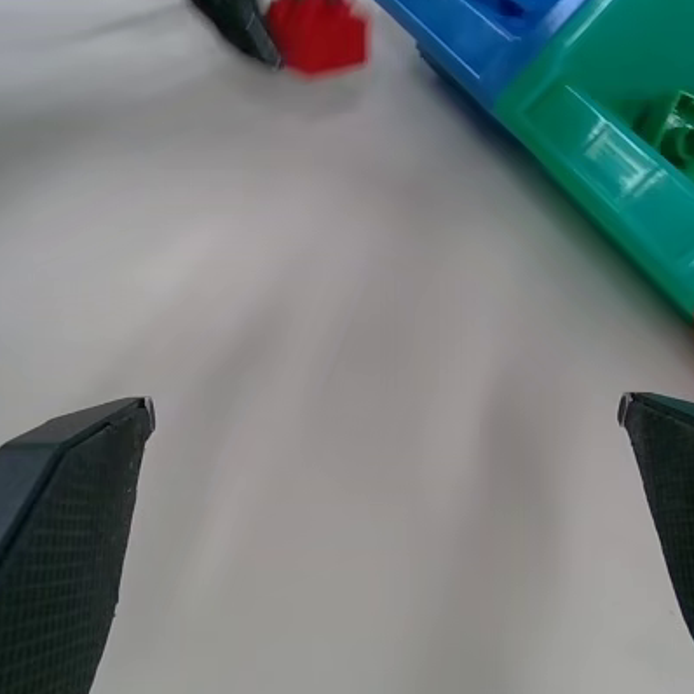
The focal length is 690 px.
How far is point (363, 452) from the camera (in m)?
0.19
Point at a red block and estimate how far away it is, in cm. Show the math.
Location: (319, 34)
Endpoints: (271, 32), (367, 32)
Size in the image = 367 − 271 = 96 px
Actual size ≈ 4.5 cm
Depth = focal length × actual size / size in the image = 690 × 4.5 / 96 = 32.3 cm
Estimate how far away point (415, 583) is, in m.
0.16
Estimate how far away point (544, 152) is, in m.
0.25
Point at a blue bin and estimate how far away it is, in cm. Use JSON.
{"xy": [478, 40], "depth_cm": 28.0}
